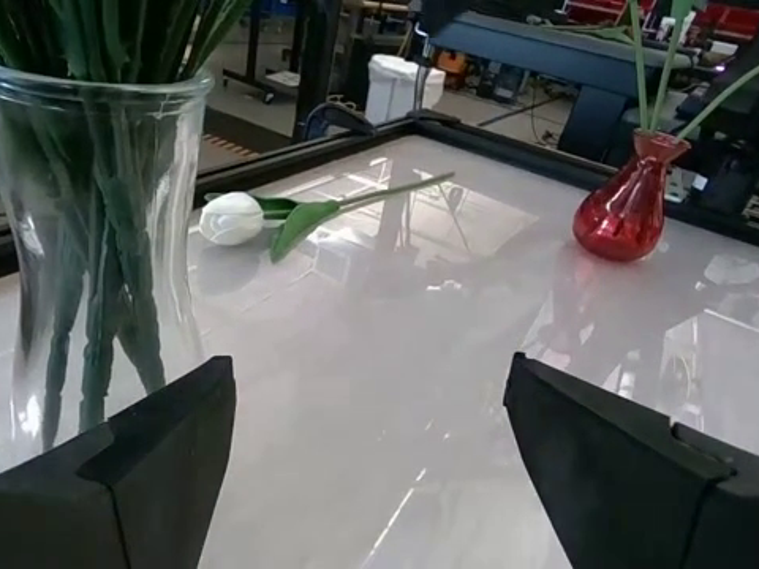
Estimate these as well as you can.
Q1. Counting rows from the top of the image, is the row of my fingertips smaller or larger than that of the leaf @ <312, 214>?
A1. The row number is larger for the fingertips.

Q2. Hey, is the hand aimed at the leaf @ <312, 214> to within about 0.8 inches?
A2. No

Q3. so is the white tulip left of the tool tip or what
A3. Yes

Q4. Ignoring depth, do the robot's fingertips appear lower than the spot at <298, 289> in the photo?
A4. Yes.

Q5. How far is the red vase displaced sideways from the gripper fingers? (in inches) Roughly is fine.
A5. The left-right offset of the red vase with respect to the end effector is 9 inches right.

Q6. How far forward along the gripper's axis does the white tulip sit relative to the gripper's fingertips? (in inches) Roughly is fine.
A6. The axial distance from the jaws to the white tulip is 9 inches.

